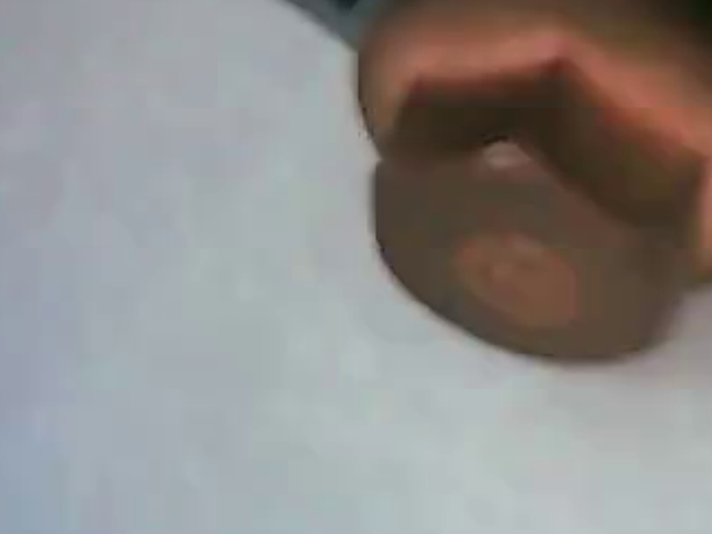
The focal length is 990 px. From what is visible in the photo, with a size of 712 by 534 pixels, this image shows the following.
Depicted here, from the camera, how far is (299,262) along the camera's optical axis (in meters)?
0.132

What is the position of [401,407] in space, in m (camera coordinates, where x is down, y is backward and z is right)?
(0.020, -0.142, 0.006)

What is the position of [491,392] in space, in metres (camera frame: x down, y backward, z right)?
(0.018, -0.142, 0.020)

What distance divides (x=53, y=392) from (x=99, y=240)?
0.075 ft

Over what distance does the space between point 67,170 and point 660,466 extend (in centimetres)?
9.5

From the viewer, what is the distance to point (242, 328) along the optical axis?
13.5 cm

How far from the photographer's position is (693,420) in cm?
14.7

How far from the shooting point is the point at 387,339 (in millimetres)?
138

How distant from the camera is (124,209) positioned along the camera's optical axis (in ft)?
0.420

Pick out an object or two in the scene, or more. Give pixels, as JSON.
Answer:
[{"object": "bolt", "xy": [563, 187]}]

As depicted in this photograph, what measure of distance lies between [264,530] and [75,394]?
0.112 feet

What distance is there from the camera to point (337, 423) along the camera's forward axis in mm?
142

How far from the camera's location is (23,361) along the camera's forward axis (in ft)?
0.443

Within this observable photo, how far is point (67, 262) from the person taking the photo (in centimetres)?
13.0

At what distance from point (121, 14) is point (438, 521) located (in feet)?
0.275
